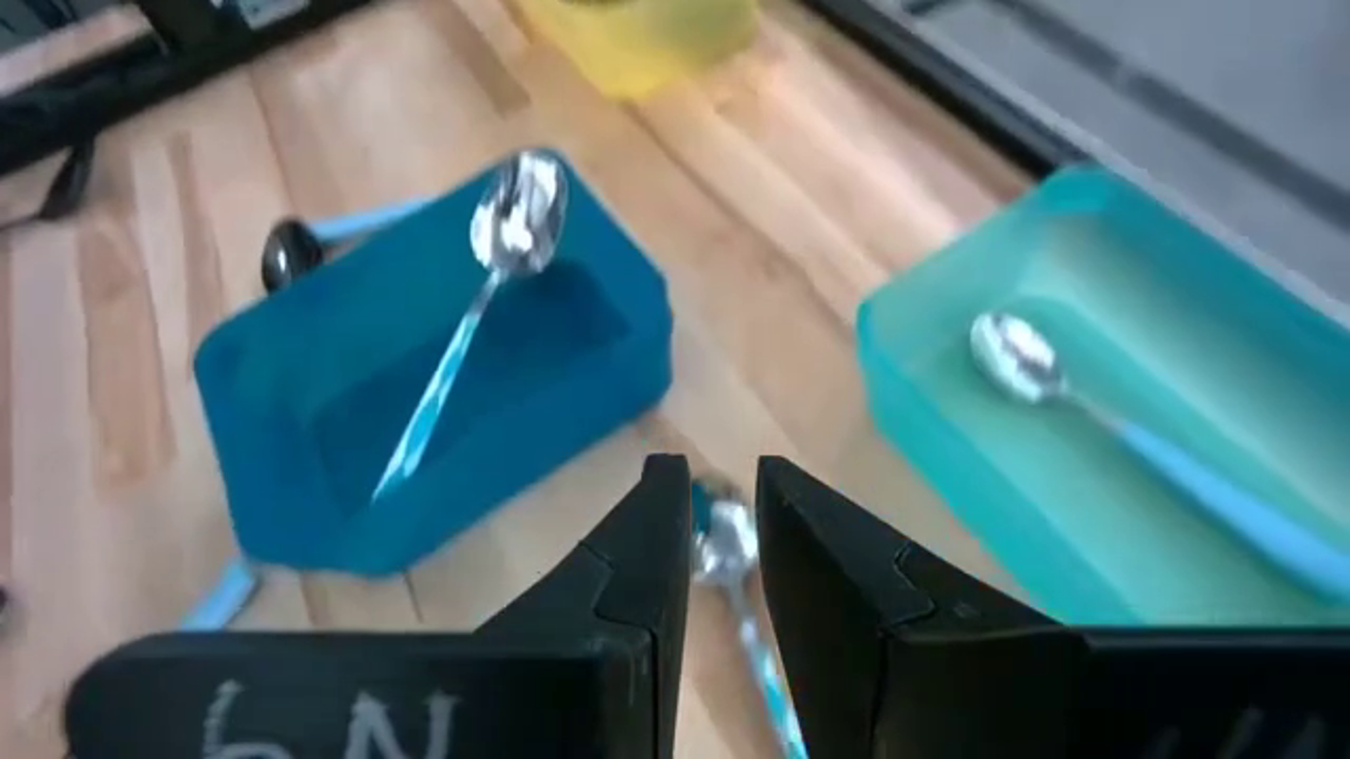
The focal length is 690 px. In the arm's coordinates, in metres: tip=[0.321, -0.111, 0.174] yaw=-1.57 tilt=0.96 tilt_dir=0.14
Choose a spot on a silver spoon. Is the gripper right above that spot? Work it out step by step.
Silver spoon: pixel (724, 526)
Going straight down, the gripper lands at: (792, 687)
Offset right in the image: about -0.021 m
Offset up in the image: about 0.059 m
Image right, in the arm's axes = (cos(yaw), sin(yaw)) = (cos(-1.57), sin(-1.57)) = (0.001, -1.000)
Image up, in the arm's axes = (-sin(yaw), cos(yaw)) = (1.000, 0.001)
Move = offset right * image right + offset up * image up = -0.021 * (0.001, -1.000) + 0.059 * (1.000, 0.001) = (0.059, 0.021) m
Target = tip + move = (0.321, -0.111) + (0.059, 0.021) = (0.380, -0.090) m
Distance to move = sqrt(0.059^2 + 0.021^2) = 0.063 m
Lined up (within 0.02 m)? 0.063 >= 0.02, so no
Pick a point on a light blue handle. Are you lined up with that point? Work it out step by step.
Light blue handle: pixel (1281, 538)
Going straight down, the gripper lands at: (792, 687)
Offset right in the image: about 0.175 m
Offset up in the image: about 0.042 m
Image right, in the arm's axes = (cos(yaw), sin(yaw)) = (cos(-1.57), sin(-1.57)) = (0.001, -1.000)
Image up, in the arm's axes = (-sin(yaw), cos(yaw)) = (1.000, 0.001)
Move = offset right * image right + offset up * image up = 0.175 * (0.001, -1.000) + 0.042 * (1.000, 0.001) = (0.042, -0.175) m
Target = tip + move = (0.321, -0.111) + (0.042, -0.175) = (0.363, -0.286) m
Distance to move = sqrt(0.042^2 + (-0.175)^2) = 0.180 m
Lined up (within 0.02 m)? 0.180 >= 0.02, so no
